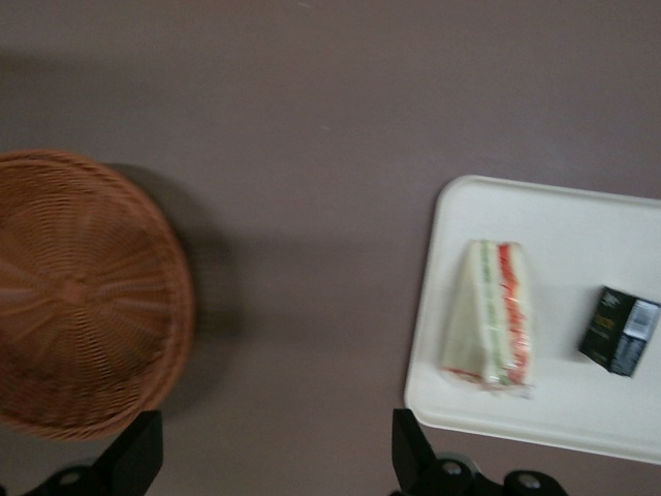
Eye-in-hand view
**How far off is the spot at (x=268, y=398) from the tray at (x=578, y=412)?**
approximately 33.4 cm

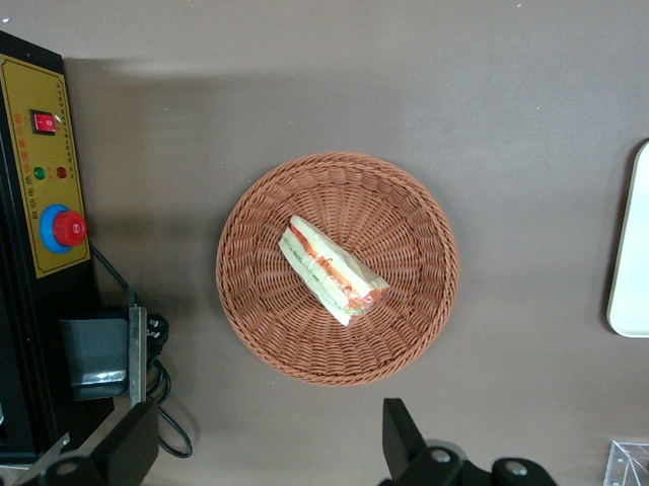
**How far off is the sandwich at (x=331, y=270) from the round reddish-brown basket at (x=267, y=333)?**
approximately 15.0 cm

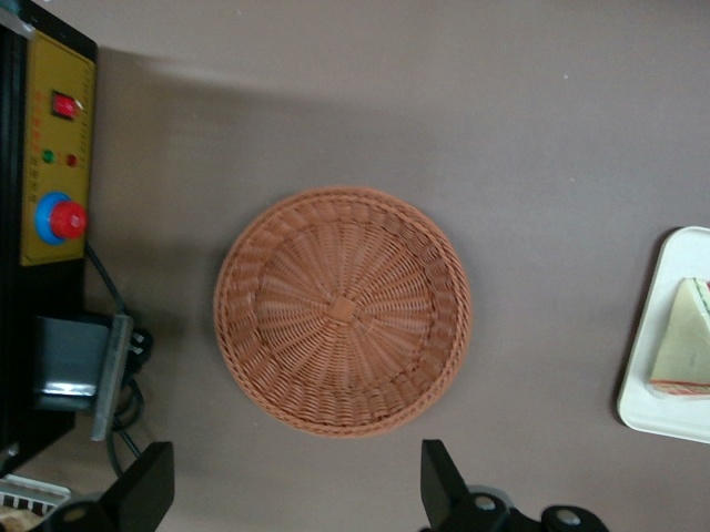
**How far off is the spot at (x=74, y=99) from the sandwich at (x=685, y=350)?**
approximately 75.7 cm

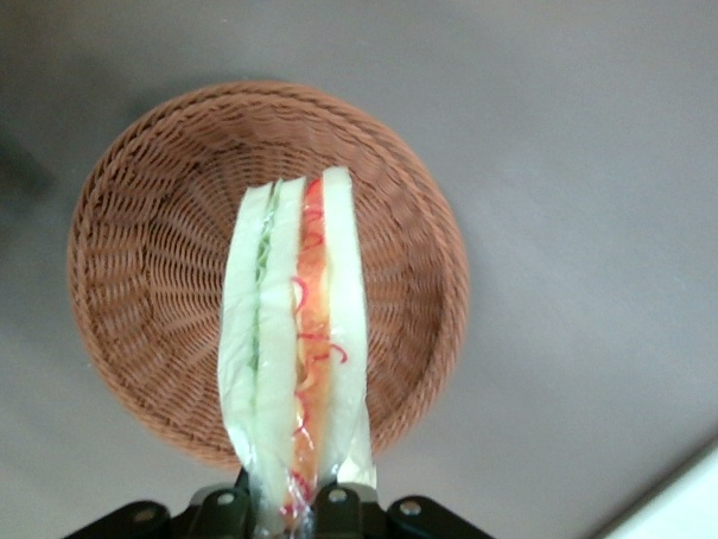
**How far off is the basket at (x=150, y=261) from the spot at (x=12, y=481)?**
approximately 28.6 cm

